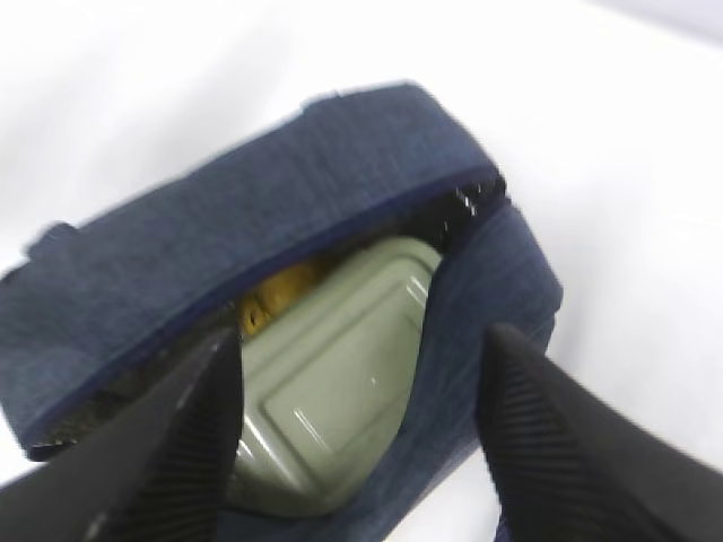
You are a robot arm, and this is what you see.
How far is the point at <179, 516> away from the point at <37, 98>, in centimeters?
About 55.3 centimeters.
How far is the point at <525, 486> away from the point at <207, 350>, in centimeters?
About 6.1 centimeters.
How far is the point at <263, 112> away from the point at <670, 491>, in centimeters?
About 45.7 centimeters.
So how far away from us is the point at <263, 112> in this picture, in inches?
About 18.9 inches.
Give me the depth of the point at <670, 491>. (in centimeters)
About 6.4 centimeters.
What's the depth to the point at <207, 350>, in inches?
About 4.1 inches.
